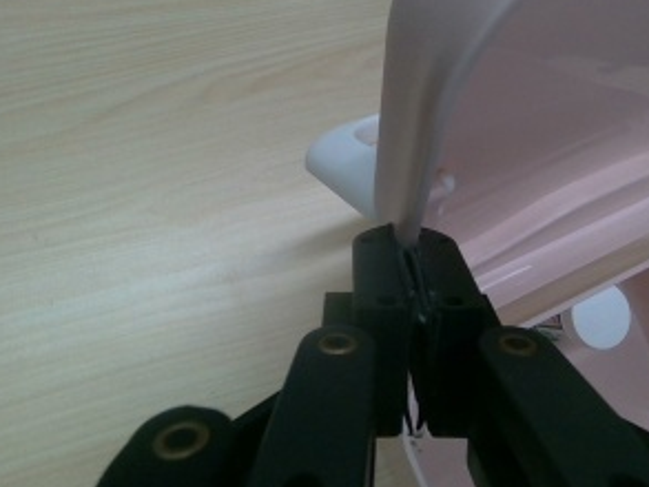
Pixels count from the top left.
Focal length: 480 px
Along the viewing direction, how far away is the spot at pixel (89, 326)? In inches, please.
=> 11.5 inches.
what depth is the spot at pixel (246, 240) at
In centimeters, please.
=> 31.1 centimeters.
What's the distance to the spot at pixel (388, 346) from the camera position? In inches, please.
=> 3.2 inches.
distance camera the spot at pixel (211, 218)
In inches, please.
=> 12.2 inches.
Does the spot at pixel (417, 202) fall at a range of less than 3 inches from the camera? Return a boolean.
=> False
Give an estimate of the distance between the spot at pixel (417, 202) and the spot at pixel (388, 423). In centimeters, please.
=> 4.4 centimeters.
